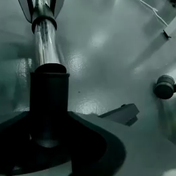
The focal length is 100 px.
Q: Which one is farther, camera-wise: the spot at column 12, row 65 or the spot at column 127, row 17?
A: The spot at column 127, row 17.
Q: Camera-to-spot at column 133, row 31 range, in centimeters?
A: 41.6 cm.
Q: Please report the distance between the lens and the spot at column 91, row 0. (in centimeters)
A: 41.0 cm.
